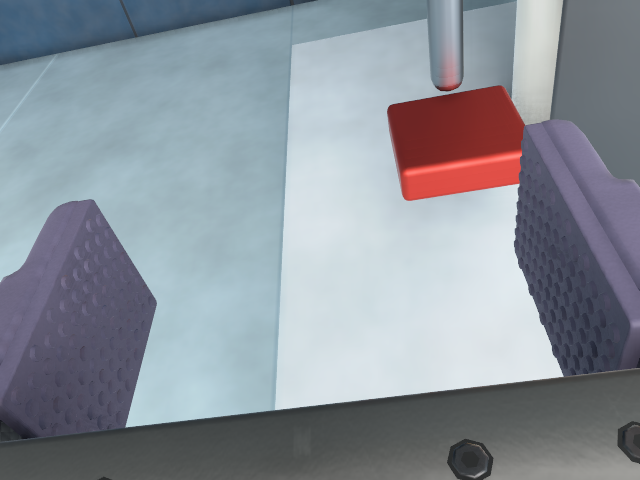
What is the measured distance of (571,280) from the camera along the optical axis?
0.097m

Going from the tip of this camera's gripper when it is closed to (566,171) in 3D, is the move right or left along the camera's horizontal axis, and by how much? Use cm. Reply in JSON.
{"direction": "right", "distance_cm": 4.6}

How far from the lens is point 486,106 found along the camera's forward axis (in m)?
0.305

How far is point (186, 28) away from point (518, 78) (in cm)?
97.3

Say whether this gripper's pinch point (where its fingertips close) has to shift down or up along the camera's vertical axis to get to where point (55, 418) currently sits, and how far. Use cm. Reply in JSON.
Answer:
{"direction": "down", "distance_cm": 3.6}

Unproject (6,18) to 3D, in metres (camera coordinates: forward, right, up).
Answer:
(1.196, -0.688, 0.486)

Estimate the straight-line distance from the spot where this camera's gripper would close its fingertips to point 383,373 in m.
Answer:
0.189

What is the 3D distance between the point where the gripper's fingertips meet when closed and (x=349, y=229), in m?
0.258

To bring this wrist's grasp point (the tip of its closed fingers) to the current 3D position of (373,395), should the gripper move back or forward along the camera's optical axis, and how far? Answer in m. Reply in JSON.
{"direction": "forward", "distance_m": 0.160}

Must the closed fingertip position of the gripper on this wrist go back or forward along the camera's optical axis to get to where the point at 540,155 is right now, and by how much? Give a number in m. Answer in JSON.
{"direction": "back", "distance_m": 0.027}

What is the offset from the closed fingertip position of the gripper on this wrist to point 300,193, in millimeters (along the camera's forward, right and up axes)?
(298, -14, 33)

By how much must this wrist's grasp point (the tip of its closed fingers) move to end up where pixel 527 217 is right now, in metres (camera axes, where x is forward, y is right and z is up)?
(-0.012, 0.047, 0.001)

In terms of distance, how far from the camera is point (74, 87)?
109.4 cm

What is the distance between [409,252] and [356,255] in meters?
0.035

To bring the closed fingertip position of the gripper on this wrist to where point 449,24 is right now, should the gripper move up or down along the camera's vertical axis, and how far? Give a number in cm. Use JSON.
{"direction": "up", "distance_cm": 10.5}

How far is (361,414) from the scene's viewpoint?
6.5cm

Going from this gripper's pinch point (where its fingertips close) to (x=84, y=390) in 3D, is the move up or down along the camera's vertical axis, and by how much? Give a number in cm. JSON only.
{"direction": "down", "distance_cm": 3.4}

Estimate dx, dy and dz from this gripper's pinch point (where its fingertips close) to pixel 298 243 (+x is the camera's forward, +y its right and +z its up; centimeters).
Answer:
(25.7, -1.4, -0.6)

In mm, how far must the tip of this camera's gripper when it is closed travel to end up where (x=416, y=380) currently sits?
188

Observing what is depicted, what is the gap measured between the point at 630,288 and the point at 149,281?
2.019 ft
